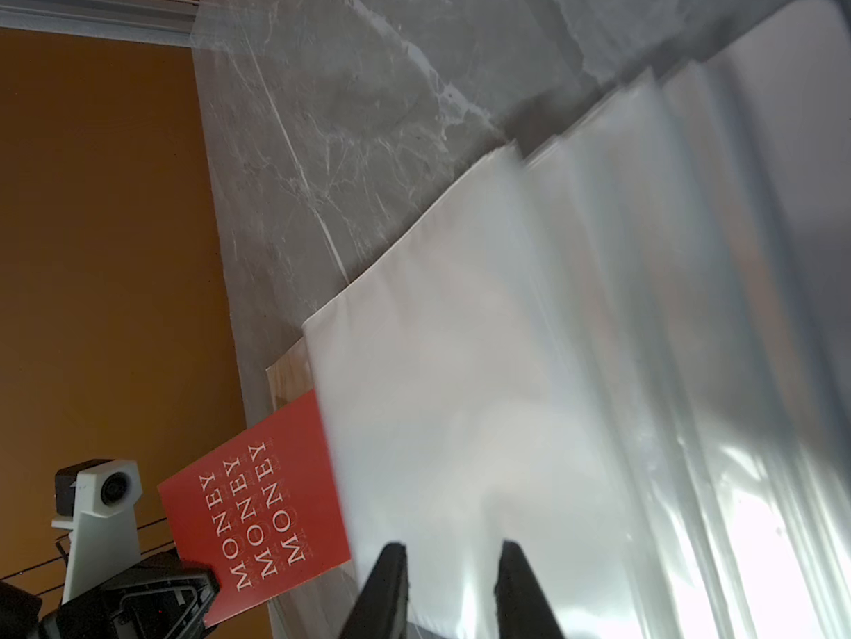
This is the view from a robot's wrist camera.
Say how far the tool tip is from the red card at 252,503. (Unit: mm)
239 millimeters
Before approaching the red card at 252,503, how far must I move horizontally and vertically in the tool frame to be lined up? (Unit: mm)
124 millimeters to the left and 146 millimeters down
